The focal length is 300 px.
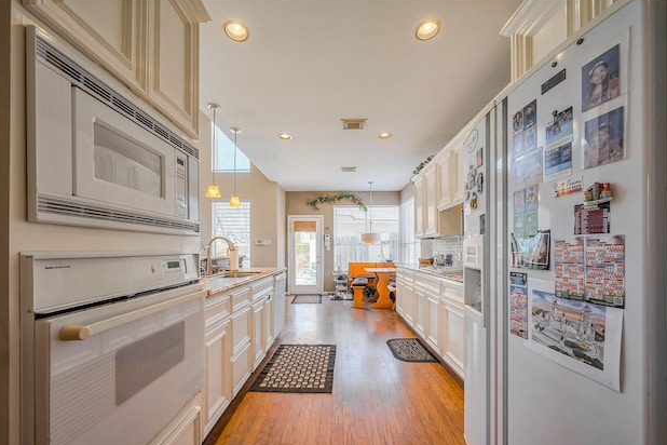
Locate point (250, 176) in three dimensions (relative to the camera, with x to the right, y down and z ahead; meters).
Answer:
(-1.83, -1.02, 6.60)

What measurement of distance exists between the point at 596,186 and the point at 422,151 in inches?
147

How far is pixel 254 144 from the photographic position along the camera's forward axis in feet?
13.1

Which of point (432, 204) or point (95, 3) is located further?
point (432, 204)

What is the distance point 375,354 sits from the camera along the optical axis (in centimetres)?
321

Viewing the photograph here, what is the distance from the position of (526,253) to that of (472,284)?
65cm

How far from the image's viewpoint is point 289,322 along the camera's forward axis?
4591 millimetres

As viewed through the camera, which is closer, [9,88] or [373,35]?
[9,88]

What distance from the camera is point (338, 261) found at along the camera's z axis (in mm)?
7475

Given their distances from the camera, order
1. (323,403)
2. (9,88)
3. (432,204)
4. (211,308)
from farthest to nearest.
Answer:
(432,204)
(323,403)
(211,308)
(9,88)

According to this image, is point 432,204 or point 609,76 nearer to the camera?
point 609,76

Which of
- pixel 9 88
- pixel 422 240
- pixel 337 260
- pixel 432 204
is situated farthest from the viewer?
pixel 337 260

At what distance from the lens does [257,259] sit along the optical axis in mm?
6483

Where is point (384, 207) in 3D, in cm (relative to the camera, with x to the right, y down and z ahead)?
(131, -37, 762)

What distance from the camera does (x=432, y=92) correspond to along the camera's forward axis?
8.72 feet

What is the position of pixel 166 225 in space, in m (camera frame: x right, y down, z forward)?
(-0.59, 0.01, 1.05)

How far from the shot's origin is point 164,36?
113 centimetres

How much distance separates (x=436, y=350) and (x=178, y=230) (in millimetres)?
2799

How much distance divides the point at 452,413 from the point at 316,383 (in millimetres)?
1072

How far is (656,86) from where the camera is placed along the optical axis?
72 centimetres

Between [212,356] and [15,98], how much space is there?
5.29 feet

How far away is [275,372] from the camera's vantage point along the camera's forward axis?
9.05ft

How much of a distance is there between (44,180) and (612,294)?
1.38 metres
